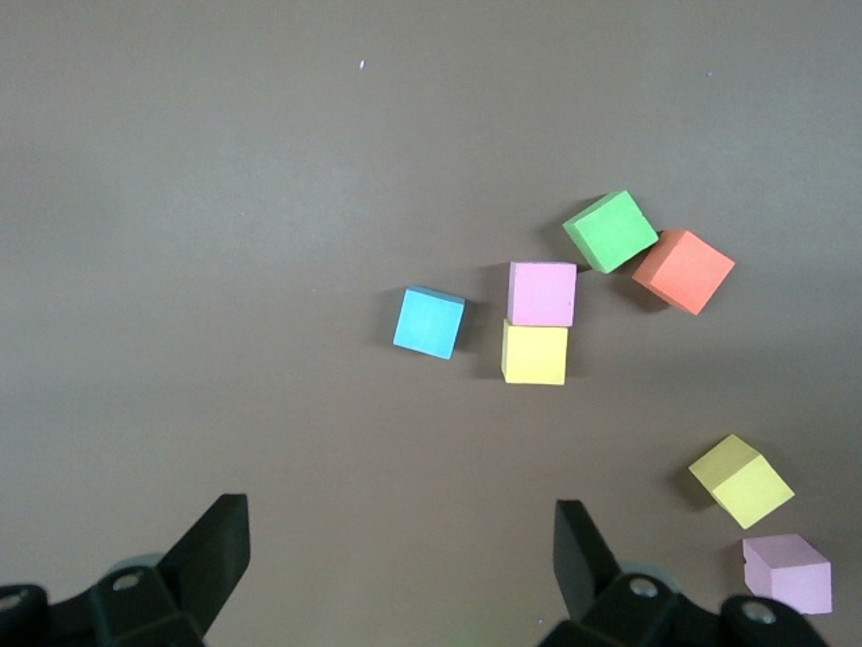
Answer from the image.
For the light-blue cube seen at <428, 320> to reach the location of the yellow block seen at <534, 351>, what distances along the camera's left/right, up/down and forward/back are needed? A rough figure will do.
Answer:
Right 11 cm, then down 3 cm, then back 1 cm
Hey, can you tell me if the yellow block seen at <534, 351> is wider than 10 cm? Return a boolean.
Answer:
False
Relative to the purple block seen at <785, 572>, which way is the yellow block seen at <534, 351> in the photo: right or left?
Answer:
Left
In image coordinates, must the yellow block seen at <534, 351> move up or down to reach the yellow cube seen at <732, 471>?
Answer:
Down
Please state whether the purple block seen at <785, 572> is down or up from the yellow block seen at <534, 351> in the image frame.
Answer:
Down
